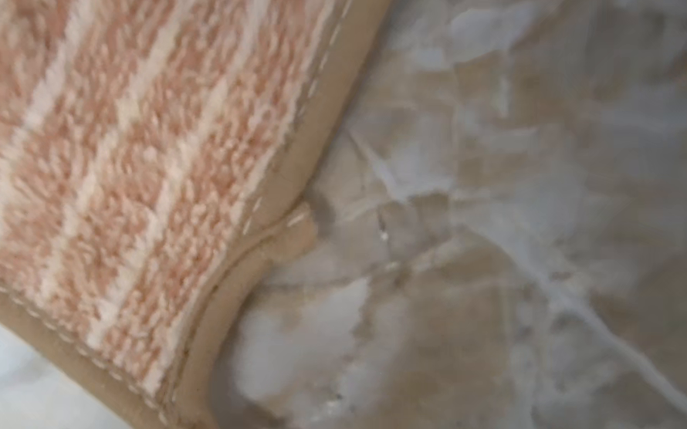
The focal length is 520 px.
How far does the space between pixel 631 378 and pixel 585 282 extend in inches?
0.81

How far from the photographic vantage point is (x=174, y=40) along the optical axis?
8.9 cm

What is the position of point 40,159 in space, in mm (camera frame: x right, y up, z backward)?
(-55, 10, -87)

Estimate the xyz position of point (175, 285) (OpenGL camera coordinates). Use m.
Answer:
(-0.032, -0.012, -0.094)

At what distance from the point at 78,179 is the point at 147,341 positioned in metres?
0.03

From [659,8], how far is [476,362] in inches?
2.47

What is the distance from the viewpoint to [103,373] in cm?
9.3

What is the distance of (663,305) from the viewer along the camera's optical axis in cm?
10.9

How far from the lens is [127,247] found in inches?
3.59

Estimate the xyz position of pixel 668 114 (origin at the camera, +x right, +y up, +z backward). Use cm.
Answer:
(5.3, 1.5, -10.5)

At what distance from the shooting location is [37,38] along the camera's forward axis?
84 millimetres

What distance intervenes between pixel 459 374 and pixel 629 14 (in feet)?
0.21

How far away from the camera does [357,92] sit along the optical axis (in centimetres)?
9.7

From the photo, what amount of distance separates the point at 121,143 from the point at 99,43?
1.6cm

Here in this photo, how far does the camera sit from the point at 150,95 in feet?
0.29

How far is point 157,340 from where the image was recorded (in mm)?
94

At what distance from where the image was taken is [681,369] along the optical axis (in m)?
0.11

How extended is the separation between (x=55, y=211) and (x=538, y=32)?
0.293 ft
